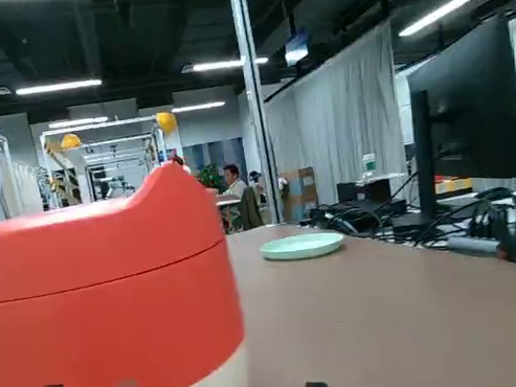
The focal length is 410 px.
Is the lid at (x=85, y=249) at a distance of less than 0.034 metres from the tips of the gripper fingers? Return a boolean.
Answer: False
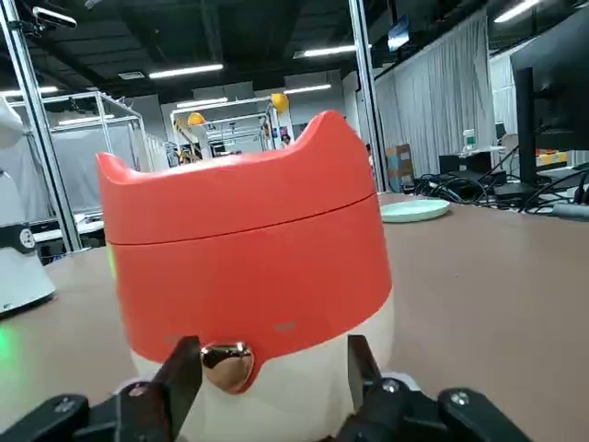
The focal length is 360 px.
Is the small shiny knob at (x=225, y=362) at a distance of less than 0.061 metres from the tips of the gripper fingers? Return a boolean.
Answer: True
